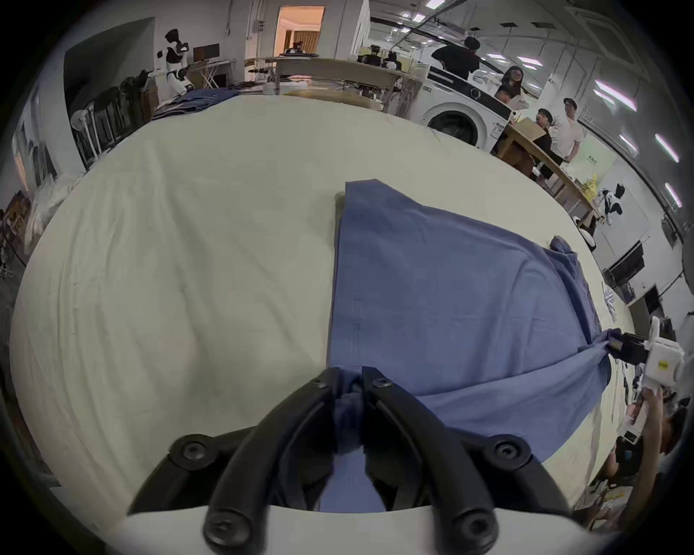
What is the distance between the camera and point (236, 325)? (in m) Reply in plain English.
=> Measured from the camera, point (236, 325) is 0.136m away.
For this image, determine the depth of point (279, 262). (in m) Reply in plain English.
=> The distance from the camera to point (279, 262) is 0.169m.
I want the depth gap: how far behind point (337, 190) is point (296, 110)? (in m) Reply in plain English.
=> The depth of point (296, 110) minus the depth of point (337, 190) comes out to 0.185m.
Which of these two is further from the camera: point (235, 419), point (397, 168)? Reply in plain English.
=> Comparing how far point (235, 419) and point (397, 168) are from the camera, the farther is point (397, 168).
At what distance from the camera does point (382, 104) appear? (in m) Reply in plain English.
=> From the viewpoint of this photo, point (382, 104) is 1.093m away.
I'd like to know the distance between point (236, 325) and point (397, 168). (in m) Reply in plain English.
=> The Euclidean distance from point (236, 325) to point (397, 168) measures 0.320m.
What's the length of the vector from point (279, 262) to point (337, 190)? (in m) Reply in plain English.
=> Point (337, 190) lies at a distance from point (279, 262) of about 0.122m.
